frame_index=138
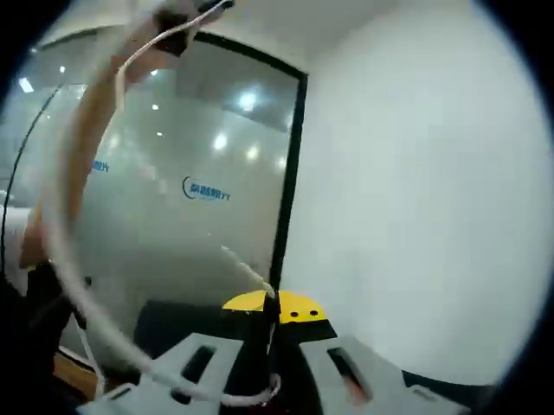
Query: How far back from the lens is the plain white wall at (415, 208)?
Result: 43.6 cm.
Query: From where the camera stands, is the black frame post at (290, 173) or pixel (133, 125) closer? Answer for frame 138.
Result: Pixel (133, 125).
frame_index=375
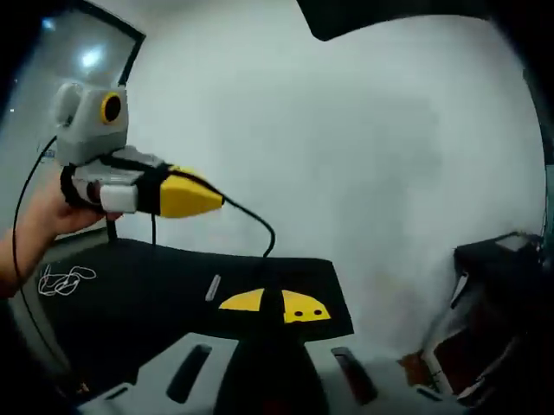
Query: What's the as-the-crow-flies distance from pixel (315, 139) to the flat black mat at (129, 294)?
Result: 79.2 cm.
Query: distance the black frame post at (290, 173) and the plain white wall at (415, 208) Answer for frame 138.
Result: 73.4 cm.
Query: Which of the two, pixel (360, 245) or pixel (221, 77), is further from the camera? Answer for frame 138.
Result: Pixel (221, 77).
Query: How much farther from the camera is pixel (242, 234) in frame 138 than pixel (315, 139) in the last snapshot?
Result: 30.7 cm.
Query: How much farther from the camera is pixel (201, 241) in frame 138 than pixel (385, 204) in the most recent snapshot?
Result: 21.5 cm.
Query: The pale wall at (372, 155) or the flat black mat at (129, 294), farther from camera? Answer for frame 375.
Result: The pale wall.
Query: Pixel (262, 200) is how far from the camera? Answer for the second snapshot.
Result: 68.3 cm.
